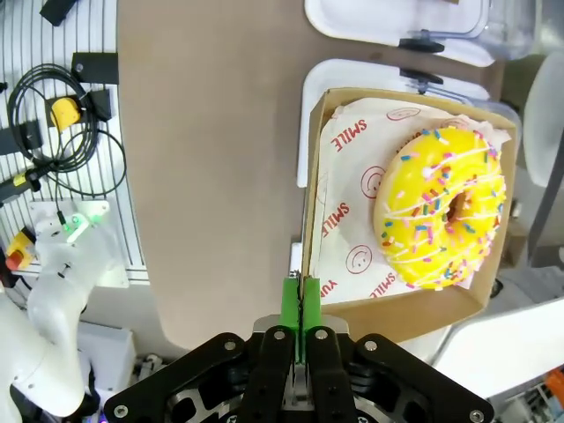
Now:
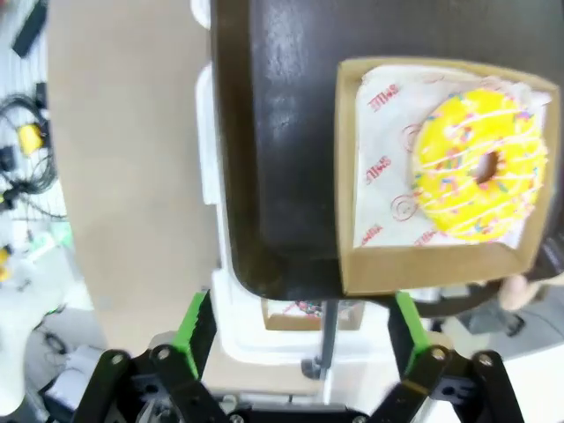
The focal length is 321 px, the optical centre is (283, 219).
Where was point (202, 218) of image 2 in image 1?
[282, 200]
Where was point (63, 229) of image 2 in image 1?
[99, 208]
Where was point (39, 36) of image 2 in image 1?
[79, 4]
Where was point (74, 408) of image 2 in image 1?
hidden
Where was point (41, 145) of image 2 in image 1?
[79, 120]
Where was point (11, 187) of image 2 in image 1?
[33, 166]
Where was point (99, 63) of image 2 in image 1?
[187, 44]
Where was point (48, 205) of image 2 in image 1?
[78, 183]
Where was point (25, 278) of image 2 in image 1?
[65, 263]
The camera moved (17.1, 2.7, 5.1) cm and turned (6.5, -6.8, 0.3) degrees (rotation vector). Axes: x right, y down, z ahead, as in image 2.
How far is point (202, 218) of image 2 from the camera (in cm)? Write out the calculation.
In image 1: (282, 200)
Lens distortion: small
Corrected for the turn = (282, 200) rotated by (-6.5, 6.8, -0.3) degrees = (320, 236)
Parallax in x = 320 - 202 = 118 px
Pixels from centre = 320 - 283 = 37 px
Depth = (focal length * move right - pixels from centre * move ahead) / parallax = (321 * 17.1 - 37 * 5.1) / 118 = (5489.1 - 188.7) / 118 = 5300.4 / 118 = 44.9 cm
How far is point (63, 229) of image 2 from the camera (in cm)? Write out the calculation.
In image 1: (99, 208)
Lens distortion: too large to triangulate
Depth ~ 60.6 cm
